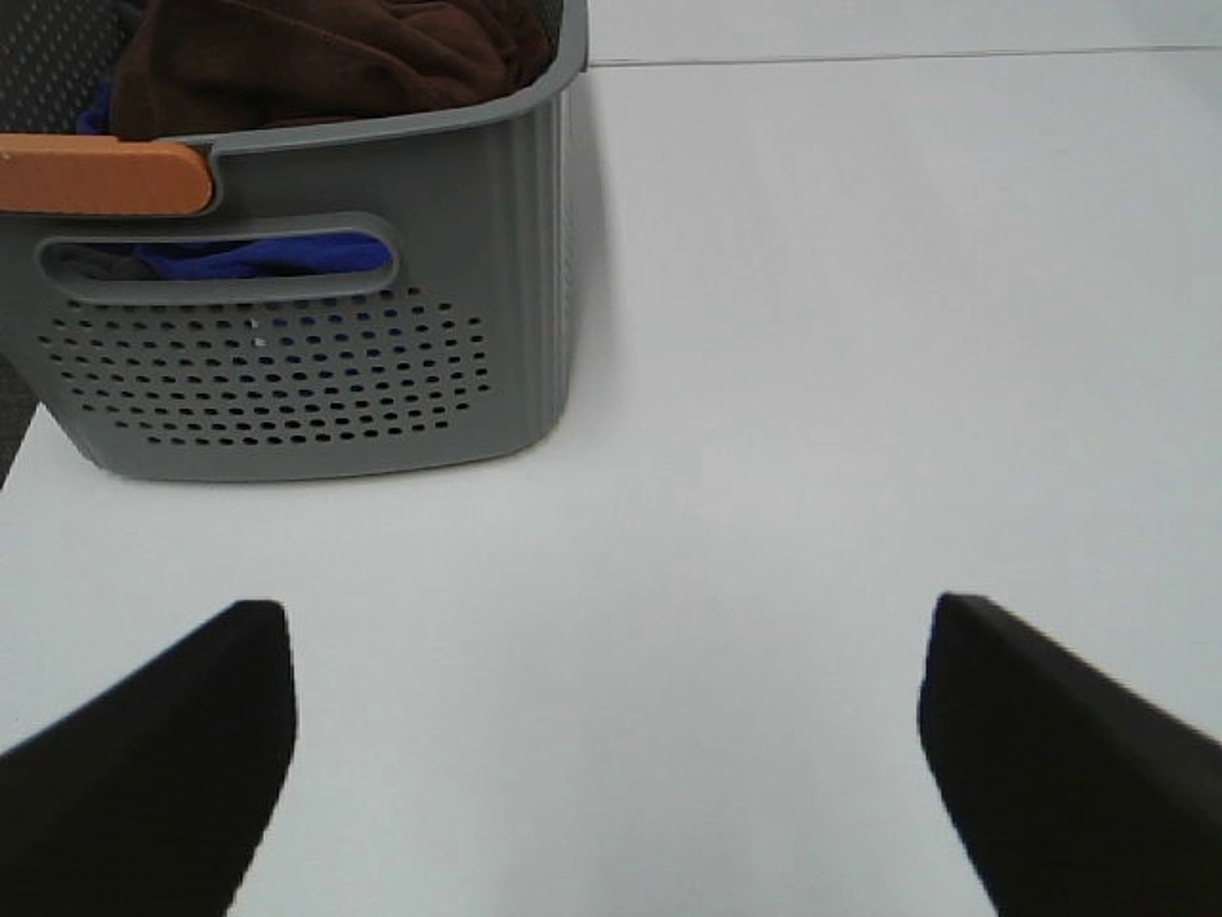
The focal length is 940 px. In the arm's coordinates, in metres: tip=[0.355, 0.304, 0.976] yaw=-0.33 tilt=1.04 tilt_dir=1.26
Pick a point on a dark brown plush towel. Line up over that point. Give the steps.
Dark brown plush towel: pixel (314, 62)
Spot straight below the gripper: below the picture
Offset right in the picture ≈ -0.134 m
Offset up in the picture ≈ 0.349 m
Picture right, in the arm's axes = (cos(yaw), sin(yaw)) = (cos(-0.33), sin(-0.33)) = (0.946, -0.324)
Picture up, in the arm's axes = (-sin(yaw), cos(yaw)) = (0.324, 0.946)
Move = offset right × picture right + offset up × picture up = -0.134 × (0.946, -0.324) + 0.349 × (0.324, 0.946) = (-0.014, 0.374) m
Target = tip + move = (0.355, 0.304) + (-0.014, 0.374) = (0.341, 0.678) m
Length of the move = √((-0.014)² + 0.374²) = 0.374 m
Lined up before moving (within 0.02 m)? 0.374 ≥ 0.02, so no
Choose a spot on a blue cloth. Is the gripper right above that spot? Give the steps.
Blue cloth: pixel (266, 255)
Spot straight below the gripper: below the picture
Offset right in the picture ≈ -0.125 m
Offset up in the picture ≈ 0.215 m
Picture right, in the arm's axes = (cos(yaw), sin(yaw)) = (cos(-0.33), sin(-0.33)) = (0.946, -0.324)
Picture up, in the arm's axes = (-sin(yaw), cos(yaw)) = (0.324, 0.946)
Move = offset right × picture right + offset up × picture up = -0.125 × (0.946, -0.324) + 0.215 × (0.324, 0.946) = (-0.049, 0.244) m
Target = tip + move = (0.355, 0.304) + (-0.049, 0.244) = (0.306, 0.548) m
Length of the move = √((-0.049)² + 0.244²) = 0.249 m
Lined up (within 0.02 m)? 0.249 ≥ 0.02, so no
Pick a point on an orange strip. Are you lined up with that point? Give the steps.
Orange strip: pixel (98, 178)
Spot straight below the gripper: below the picture
Offset right in the picture ≈ -0.157 m
Offset up in the picture ≈ 0.191 m
Picture right, in the arm's axes = (cos(yaw), sin(yaw)) = (cos(-0.33), sin(-0.33)) = (0.946, -0.324)
Picture up, in the arm's axes = (-sin(yaw), cos(yaw)) = (0.324, 0.946)
Move = offset right × picture right + offset up × picture up = -0.157 × (0.946, -0.324) + 0.191 × (0.324, 0.946) = (-0.087, 0.232) m
Target = tip + move = (0.355, 0.304) + (-0.087, 0.232) = (0.268, 0.536) m
Length of the move = √((-0.087)² + 0.232²) = 0.248 m
Lined up (within 0.02 m)? 0.248 ≥ 0.02, so no
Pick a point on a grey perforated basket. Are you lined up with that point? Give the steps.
Grey perforated basket: pixel (306, 362)
Spot straight below the gripper: below the picture
Offset right in the picture ≈ -0.119 m
Offset up in the picture ≈ 0.200 m
Picture right, in the arm's axes = (cos(yaw), sin(yaw)) = (cos(-0.33), sin(-0.33)) = (0.946, -0.324)
Picture up, in the arm's axes = (-sin(yaw), cos(yaw)) = (0.324, 0.946)
Move = offset right × picture right + offset up × picture up = -0.119 × (0.946, -0.324) + 0.200 × (0.324, 0.946) = (-0.048, 0.228) m
Target = tip + move = (0.355, 0.304) + (-0.048, 0.228) = (0.307, 0.532) m
Length of the move = √((-0.048)² + 0.228²) = 0.233 m
Lined up (within 0.02 m)? 0.233 ≥ 0.02, so no
